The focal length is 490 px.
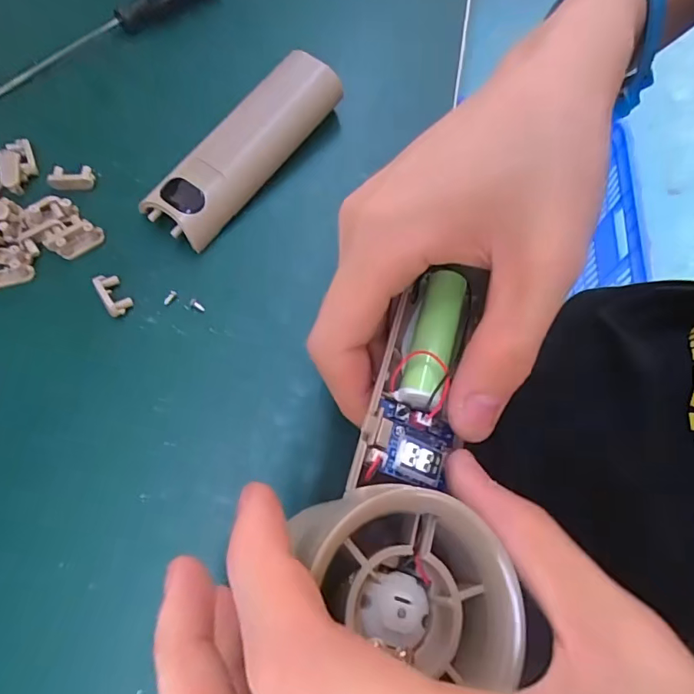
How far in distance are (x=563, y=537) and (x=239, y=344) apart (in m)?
0.134

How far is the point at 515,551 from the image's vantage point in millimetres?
126

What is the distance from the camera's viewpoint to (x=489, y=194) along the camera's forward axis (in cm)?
14.1

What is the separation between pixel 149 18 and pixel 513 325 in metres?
0.251

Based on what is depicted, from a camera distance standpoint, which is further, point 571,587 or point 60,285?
point 60,285

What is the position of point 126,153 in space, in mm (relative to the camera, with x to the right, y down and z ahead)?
(-105, -92, 232)

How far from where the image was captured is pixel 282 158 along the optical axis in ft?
0.726

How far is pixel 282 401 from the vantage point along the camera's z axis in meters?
0.193

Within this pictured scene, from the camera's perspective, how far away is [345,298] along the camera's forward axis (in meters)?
0.149

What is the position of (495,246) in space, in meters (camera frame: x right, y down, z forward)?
(0.044, -0.029, 0.144)

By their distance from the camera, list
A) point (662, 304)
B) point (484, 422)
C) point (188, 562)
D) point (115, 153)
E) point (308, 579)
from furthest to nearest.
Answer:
point (662, 304) > point (115, 153) > point (484, 422) > point (188, 562) > point (308, 579)

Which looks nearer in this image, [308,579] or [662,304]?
[308,579]

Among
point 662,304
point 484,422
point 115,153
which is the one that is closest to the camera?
point 484,422

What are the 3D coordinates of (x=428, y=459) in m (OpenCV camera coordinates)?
(0.024, 0.033, 0.144)

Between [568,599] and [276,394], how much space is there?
0.119 m

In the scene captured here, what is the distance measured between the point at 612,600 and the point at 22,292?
0.229 meters

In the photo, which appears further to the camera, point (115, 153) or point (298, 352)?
point (115, 153)

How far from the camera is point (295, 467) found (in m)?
0.186

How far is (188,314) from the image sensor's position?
0.661 feet

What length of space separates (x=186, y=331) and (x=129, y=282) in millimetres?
33

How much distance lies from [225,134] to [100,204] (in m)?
0.064

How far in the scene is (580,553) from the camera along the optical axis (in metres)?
0.126

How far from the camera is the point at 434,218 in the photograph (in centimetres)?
13.9
